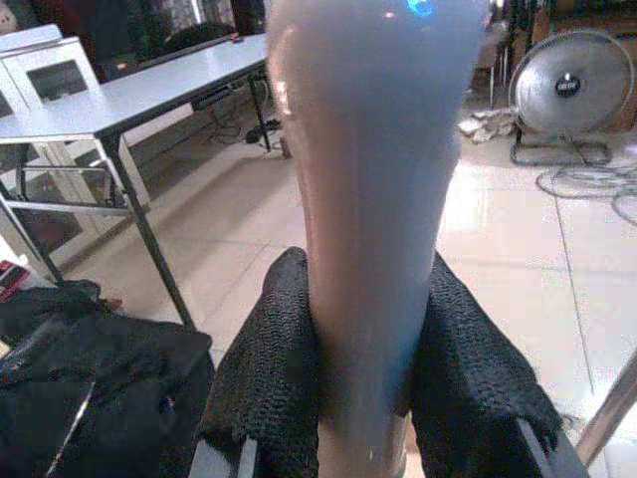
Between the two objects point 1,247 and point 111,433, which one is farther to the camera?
point 1,247

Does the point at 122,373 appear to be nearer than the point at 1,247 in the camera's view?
Yes

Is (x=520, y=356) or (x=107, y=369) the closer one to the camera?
(x=520, y=356)

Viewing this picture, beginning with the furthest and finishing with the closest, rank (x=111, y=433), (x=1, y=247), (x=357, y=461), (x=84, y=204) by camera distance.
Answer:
(x=1, y=247)
(x=84, y=204)
(x=111, y=433)
(x=357, y=461)

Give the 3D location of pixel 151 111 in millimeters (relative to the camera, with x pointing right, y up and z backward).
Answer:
(-399, 303, -947)

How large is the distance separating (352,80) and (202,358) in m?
0.854

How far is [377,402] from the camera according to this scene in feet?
0.226

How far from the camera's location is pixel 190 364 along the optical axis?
79.3 cm

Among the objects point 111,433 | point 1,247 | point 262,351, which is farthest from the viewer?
point 1,247

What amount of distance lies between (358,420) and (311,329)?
0.77 inches

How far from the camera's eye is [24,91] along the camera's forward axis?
4.677 ft

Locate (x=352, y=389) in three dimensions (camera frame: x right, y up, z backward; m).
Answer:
(0.005, -0.025, -0.068)

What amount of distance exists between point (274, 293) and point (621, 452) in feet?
3.171

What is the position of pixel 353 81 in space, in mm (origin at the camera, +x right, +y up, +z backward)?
(5, 24, -61)

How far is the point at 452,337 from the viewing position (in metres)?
0.065

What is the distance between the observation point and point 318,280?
2.51 inches

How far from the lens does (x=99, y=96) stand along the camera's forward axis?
4.120 feet

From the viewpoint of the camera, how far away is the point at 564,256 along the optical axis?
3.999ft

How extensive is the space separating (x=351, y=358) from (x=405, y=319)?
1.1 centimetres

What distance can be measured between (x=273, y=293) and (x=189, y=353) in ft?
2.695

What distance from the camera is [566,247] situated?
1.247 metres

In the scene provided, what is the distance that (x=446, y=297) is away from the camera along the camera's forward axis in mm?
76

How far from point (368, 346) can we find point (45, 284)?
122.8 centimetres
